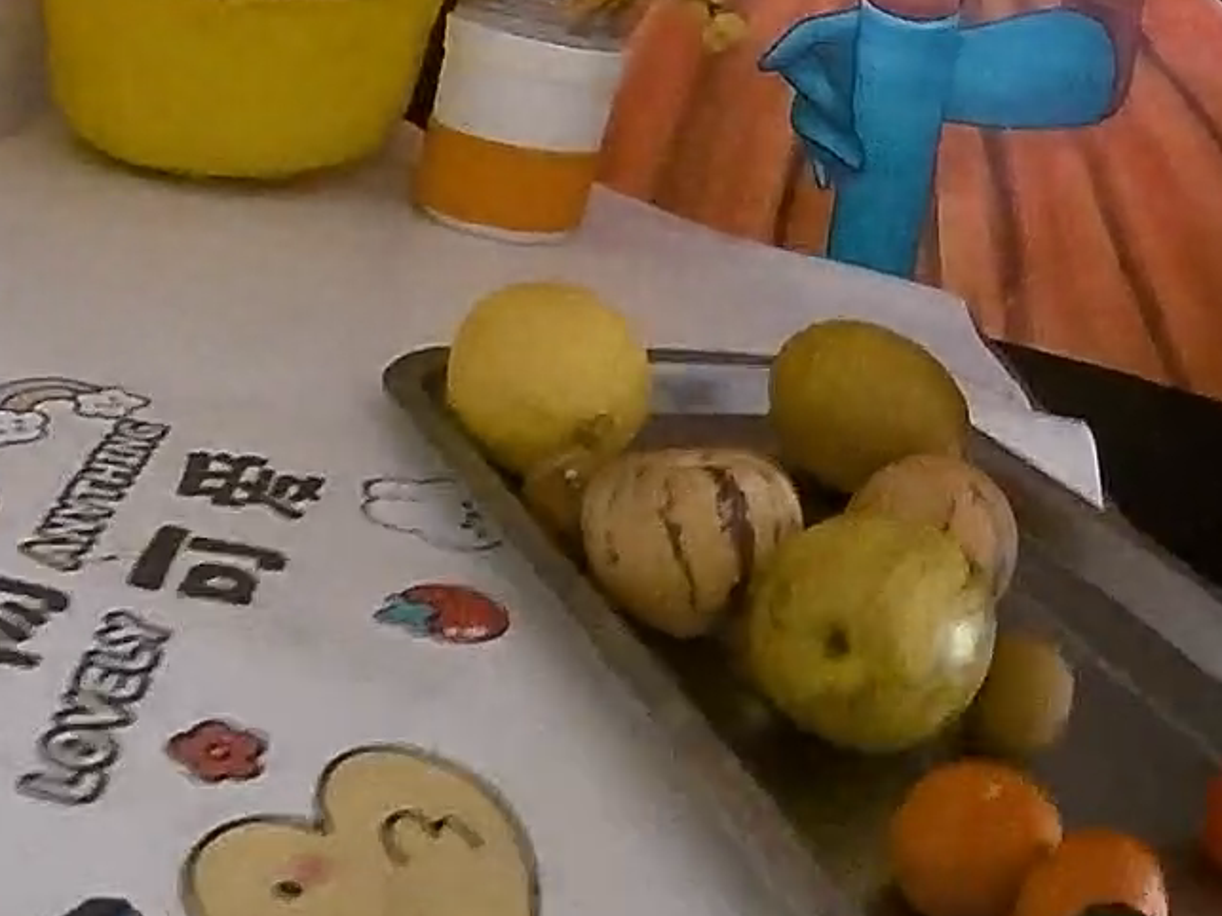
How wide should I open the fingers to get around the large yellow-green fruit at pixel (875, 620)? I need it in centimeters. Reply in plain English.
Somewhere near 5.1 centimeters.
What's the distance to the metal tray at pixel (1190, 690) from the camera position? I need it in centimeters. Reply in plain English.
About 35.9 centimeters.
The yellow bowl at pixel (189, 80) — depth? I need it in centimeters. Reply in plain English.
Its depth is about 53.7 centimeters.
